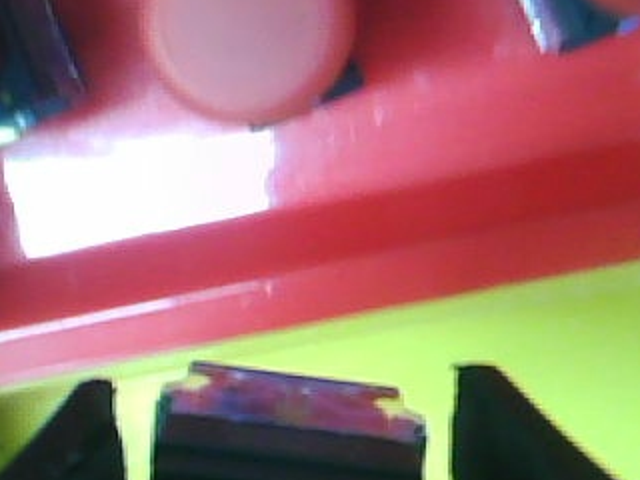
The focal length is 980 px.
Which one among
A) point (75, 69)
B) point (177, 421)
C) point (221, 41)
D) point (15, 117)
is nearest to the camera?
point (177, 421)

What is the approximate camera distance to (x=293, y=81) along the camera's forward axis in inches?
6.81

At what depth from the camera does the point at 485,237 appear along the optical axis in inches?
8.79

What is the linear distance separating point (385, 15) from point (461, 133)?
0.04 metres

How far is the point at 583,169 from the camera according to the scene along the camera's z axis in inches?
9.46

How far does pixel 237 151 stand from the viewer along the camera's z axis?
0.825 ft

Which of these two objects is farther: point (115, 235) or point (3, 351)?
point (115, 235)

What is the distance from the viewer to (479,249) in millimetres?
223

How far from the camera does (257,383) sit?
0.379 feet

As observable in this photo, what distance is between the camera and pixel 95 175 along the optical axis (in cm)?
25.3

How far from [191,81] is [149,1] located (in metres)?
0.02

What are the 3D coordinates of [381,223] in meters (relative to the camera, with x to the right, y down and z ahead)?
(0.015, -0.004, 0.237)

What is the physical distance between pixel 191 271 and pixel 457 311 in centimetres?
6.9

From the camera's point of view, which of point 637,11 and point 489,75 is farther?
point 489,75

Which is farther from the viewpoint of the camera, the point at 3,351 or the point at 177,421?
the point at 3,351

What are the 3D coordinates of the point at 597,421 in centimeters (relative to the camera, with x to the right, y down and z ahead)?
(7.1, 4.6, 25.9)

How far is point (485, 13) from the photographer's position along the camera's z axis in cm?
24.5

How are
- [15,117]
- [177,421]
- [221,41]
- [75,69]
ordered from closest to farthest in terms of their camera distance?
[177,421], [221,41], [15,117], [75,69]

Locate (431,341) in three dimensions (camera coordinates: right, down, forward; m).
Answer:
(0.029, 0.026, 0.258)

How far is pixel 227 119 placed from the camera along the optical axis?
0.18 meters

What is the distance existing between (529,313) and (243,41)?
120 millimetres

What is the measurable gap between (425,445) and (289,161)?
16.2 cm
